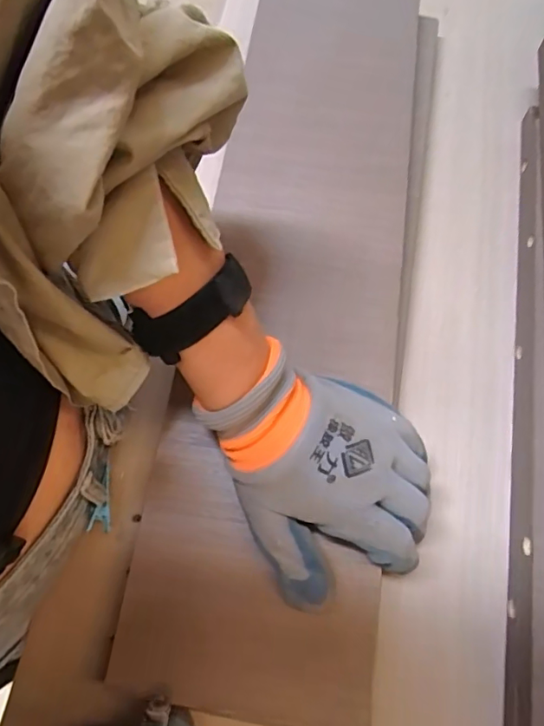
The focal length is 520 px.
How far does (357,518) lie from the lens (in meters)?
0.29

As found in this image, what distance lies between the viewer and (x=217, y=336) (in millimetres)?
269

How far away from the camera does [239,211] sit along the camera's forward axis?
1.310ft

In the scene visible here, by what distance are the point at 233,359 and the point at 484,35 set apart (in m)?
0.46

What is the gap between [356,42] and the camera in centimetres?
46.6

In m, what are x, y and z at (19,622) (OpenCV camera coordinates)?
(-0.154, 0.158, 0.326)

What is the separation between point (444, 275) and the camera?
421mm

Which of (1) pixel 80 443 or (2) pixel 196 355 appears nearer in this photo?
(2) pixel 196 355

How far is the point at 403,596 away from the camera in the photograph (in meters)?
0.34

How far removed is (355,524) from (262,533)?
53 mm

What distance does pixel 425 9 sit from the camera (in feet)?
1.62

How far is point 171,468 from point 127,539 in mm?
64

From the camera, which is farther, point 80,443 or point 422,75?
point 422,75

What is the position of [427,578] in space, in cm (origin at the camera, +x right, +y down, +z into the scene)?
(10.3, 14.2, 34.8)

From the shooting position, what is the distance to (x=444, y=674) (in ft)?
1.10

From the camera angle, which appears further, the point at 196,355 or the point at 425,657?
the point at 425,657

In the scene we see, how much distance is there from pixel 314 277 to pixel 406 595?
22.4cm

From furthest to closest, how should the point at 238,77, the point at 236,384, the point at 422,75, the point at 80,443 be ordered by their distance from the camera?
1. the point at 422,75
2. the point at 80,443
3. the point at 236,384
4. the point at 238,77

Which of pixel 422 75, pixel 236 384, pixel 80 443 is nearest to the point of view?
pixel 236 384

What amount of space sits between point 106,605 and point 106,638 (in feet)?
0.06

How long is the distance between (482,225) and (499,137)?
0.09 meters

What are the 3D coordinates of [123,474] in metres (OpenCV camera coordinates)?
(-0.104, 0.078, 0.371)

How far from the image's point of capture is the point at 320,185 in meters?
0.40
